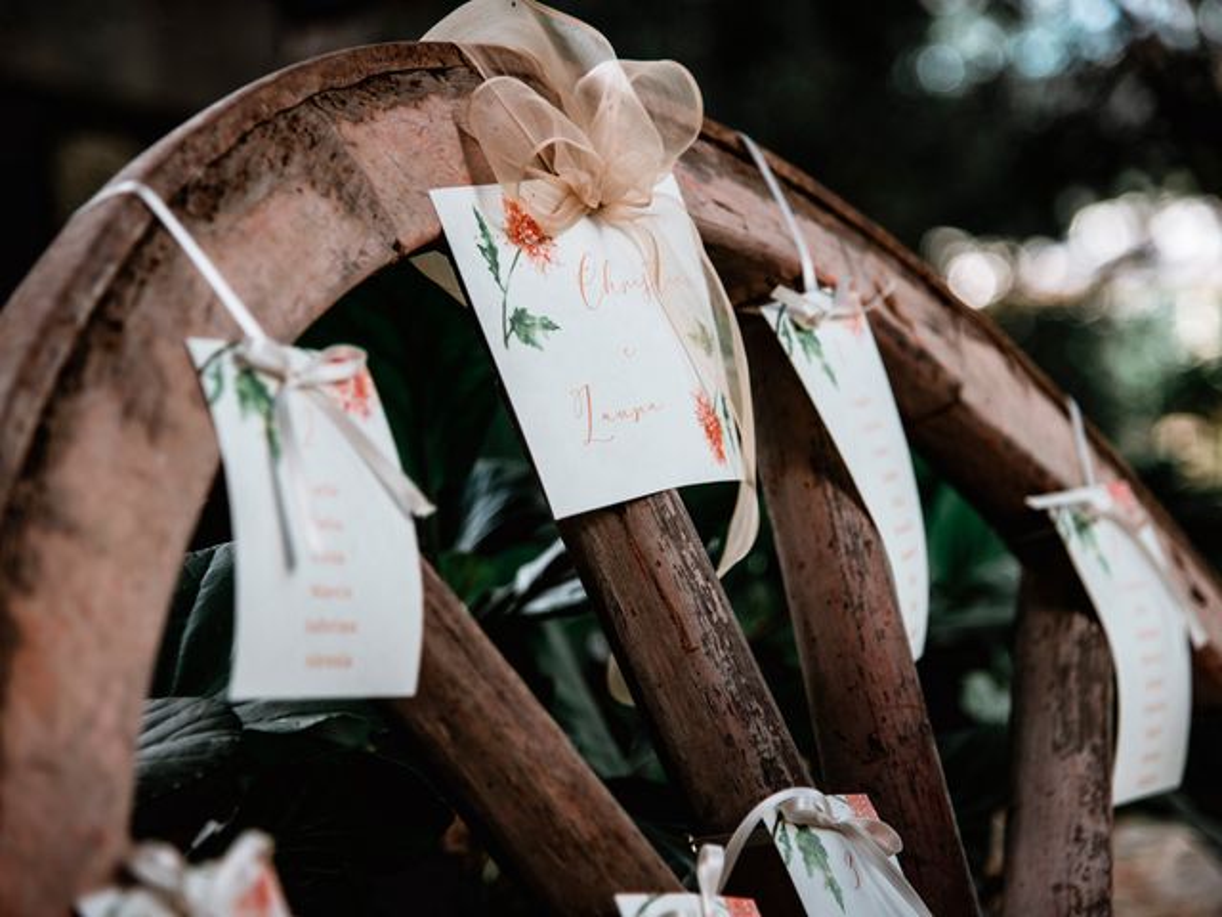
Seen from the camera, which is farther off, the hanging paper tag @ column 325, row 549 or the surface at column 713, row 312?

the surface at column 713, row 312

Which sits further from the lens, the surface at column 222, row 430 or the paper card hanging from wheel @ column 594, row 348?

the paper card hanging from wheel @ column 594, row 348

Distance of the surface at column 888, row 438 from the lens?

about 100.4 centimetres

depth from camera for the surface at column 995, row 409

about 110.6 centimetres

Can you estimate how far the paper card hanging from wheel @ column 594, row 348 is from the hanging paper tag @ column 325, row 549?

about 20.0 centimetres

How far is the surface at column 995, row 409 from the surface at column 222, row 430?

about 56.0 centimetres

